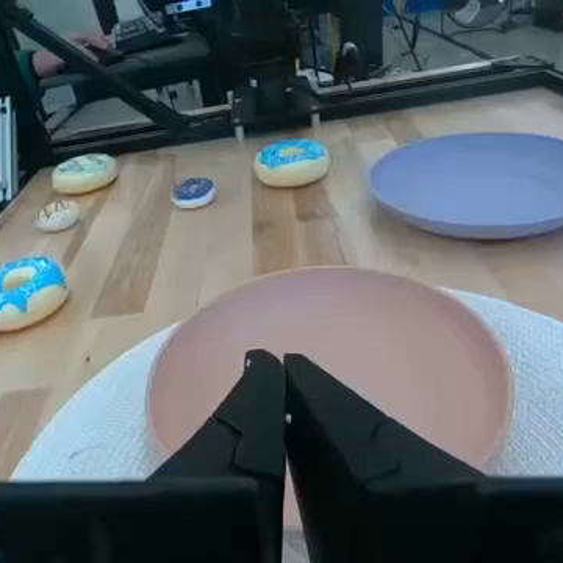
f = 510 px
Relative to the gripper, how far over to the left or right is the plate near 476,185?
Options: 222 mm right | 222 mm left
Answer: 222 mm right
How far ahead of your fingertips is the cream donut near 21,291, counting only the way the gripper faces?
Options: 518 mm | 283 mm | 84 mm | 154 mm
Answer: 283 mm
If I wanted my jaws lined up with the cream donut near 21,291, how far would I slide sideways?
Options: 178 mm left | 178 mm right
Answer: 178 mm left
How far forward until the jaws are level with the plate near 476,185?
Options: 788 mm | 382 mm | 1628 mm
Answer: 382 mm
